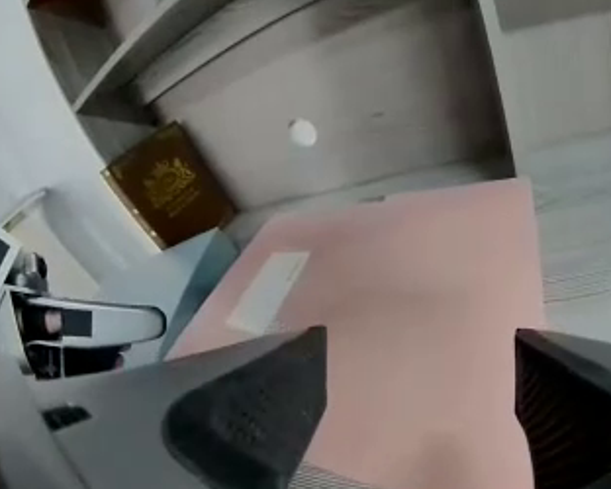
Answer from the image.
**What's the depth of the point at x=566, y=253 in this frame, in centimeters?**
~19 cm.

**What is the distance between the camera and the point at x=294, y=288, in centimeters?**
~27 cm.

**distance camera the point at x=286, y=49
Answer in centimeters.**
~37 cm.

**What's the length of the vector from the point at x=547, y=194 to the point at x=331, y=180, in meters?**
~0.34 m.

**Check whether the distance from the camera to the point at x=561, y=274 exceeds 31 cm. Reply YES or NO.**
NO.

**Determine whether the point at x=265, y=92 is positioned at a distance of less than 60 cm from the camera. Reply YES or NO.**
YES.

